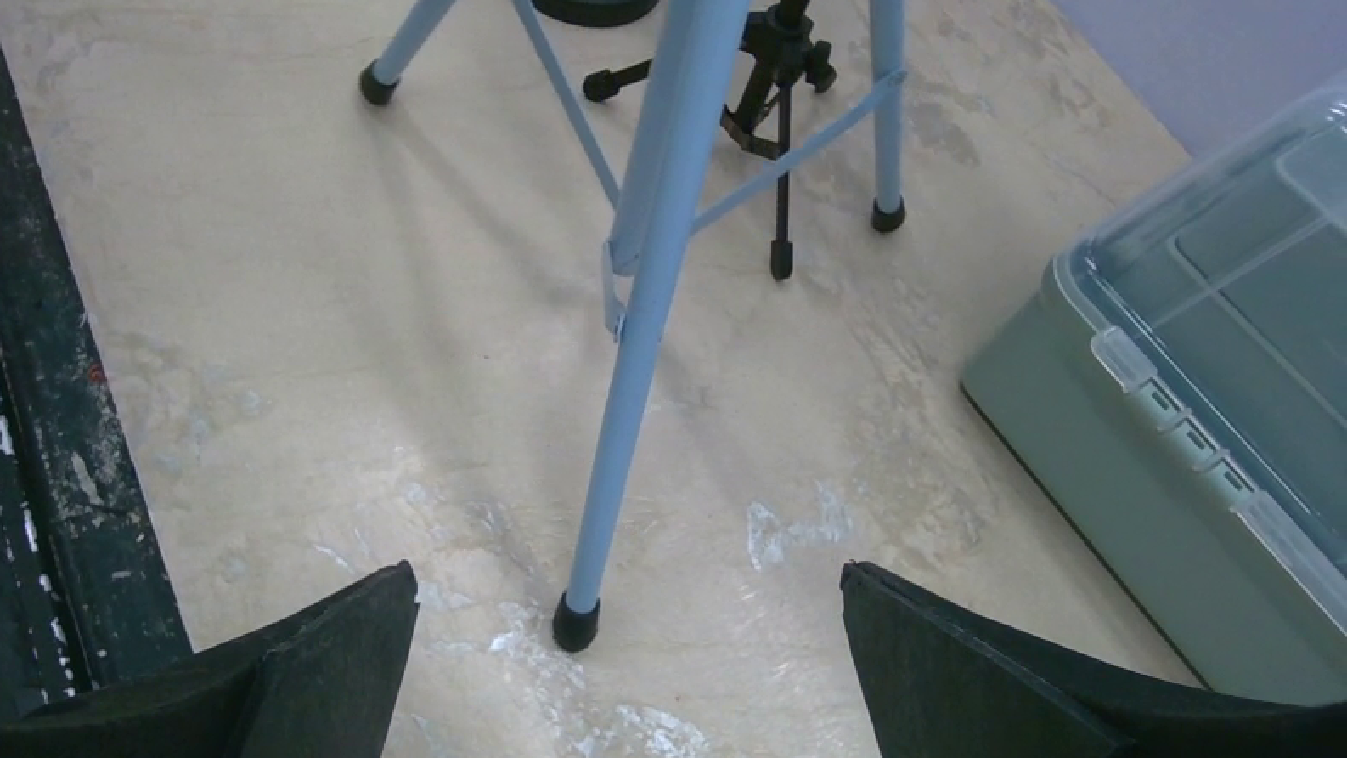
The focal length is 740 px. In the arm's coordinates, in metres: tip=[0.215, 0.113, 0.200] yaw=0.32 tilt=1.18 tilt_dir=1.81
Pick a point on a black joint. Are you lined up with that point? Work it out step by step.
Black joint: at (574, 626)
Going straight down, the gripper lands at: (550, 673)
Gap right in the image ≈ 0.009 m
Gap up in the image ≈ 0.018 m
Image right, in the arm's axes = (cos(yaw), sin(yaw)) = (cos(0.32), sin(0.32)) = (0.949, 0.315)
Image up, in the arm's axes = (-sin(yaw), cos(yaw)) = (-0.315, 0.949)
Move = gap right × image right + gap up × image up = 0.009 × (0.949, 0.315) + 0.018 × (-0.315, 0.949) = (0.003, 0.020) m
Goal = tip + move = (0.215, 0.113) + (0.003, 0.020) = (0.218, 0.133) m
Length of the move = √(0.003² + 0.020²) = 0.02022 m
Lined up (within 0.02 m)? 0.02022 ≥ 0.02, so no
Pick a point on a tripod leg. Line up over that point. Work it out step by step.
Tripod leg: at (704, 56)
Going straight down, the gripper lands at: (550, 673)
Gap right in the image ≈ 0.018 m
Gap up in the image ≈ 0.135 m
Image right, in the arm's axes = (cos(yaw), sin(yaw)) = (cos(0.32), sin(0.32)) = (0.949, 0.315)
Image up, in the arm's axes = (-sin(yaw), cos(yaw)) = (-0.315, 0.949)
Move = gap right × image right + gap up × image up = 0.018 × (0.949, 0.315) + 0.135 × (-0.315, 0.949) = (-0.025, 0.134) m
Goal = tip + move = (0.215, 0.113) + (-0.025, 0.134) = (0.190, 0.247) m
Length of the move = √((-0.025)² + 0.134²) = 0.136 m
Lined up before moving (within 0.02 m)? 0.136 ≥ 0.02, so no
